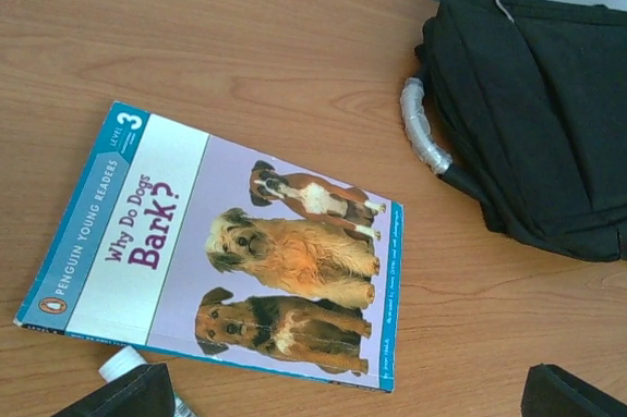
How long is the book located at column 202, row 248, as best you can tell? Round it.
9 inches.

Give me the depth of the bag located at column 565, row 101. Round it.
18 inches.

how far is the bag located at column 565, row 101 from the book located at column 202, row 248 in real life
Round it.
16 inches.

